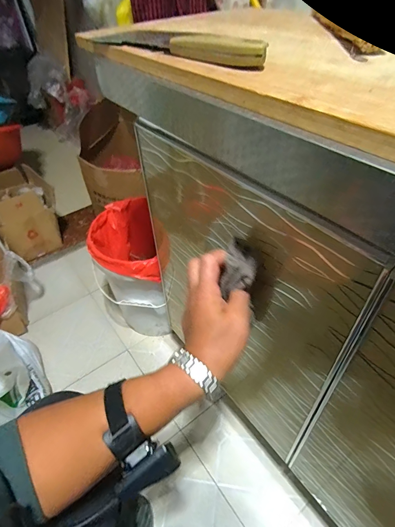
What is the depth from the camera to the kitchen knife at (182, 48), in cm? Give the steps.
Edges: (100, 37), (266, 57)
Real size across the line of sight: about 18.3 cm
Size in pixels = sqrt((266 - 100)^2 + (57 - 37)^2) = 167 px
Focal length: about 320 px
Distance from the camera = focal length * real size / size in pixels = 320 * 18.3 / 167 = 35.1 cm
